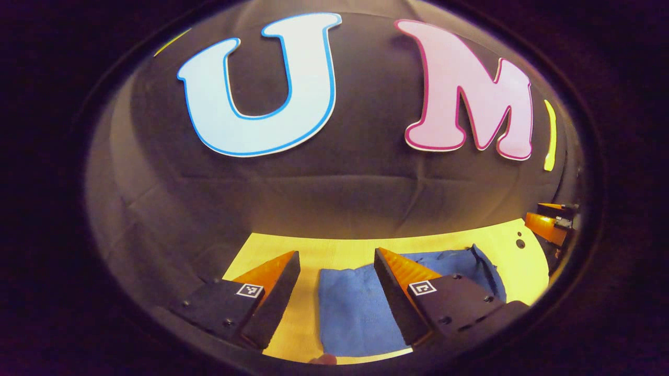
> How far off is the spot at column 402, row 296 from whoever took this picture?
~7.3 centimeters
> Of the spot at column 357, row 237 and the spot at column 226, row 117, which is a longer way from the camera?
The spot at column 357, row 237
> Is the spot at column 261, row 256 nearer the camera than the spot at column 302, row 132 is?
No
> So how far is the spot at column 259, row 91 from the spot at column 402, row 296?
~32.0 centimeters
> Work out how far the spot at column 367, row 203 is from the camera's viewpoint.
~33.7 centimeters
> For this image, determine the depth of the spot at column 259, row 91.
~19.9 centimeters
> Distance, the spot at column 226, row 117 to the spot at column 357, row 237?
~43.3 centimeters
